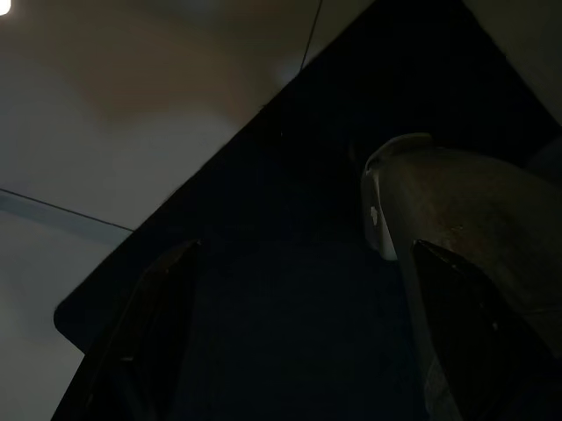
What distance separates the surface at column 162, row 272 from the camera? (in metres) The depth is 0.085 metres.
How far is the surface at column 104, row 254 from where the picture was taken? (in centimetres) About 66.5 centimetres from the camera.
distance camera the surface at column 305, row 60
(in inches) Around 23.2 inches.
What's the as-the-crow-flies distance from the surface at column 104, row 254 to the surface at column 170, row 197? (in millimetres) approx 180 millimetres
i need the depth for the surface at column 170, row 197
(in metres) The depth is 0.632 metres.
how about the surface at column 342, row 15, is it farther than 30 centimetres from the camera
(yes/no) Yes.
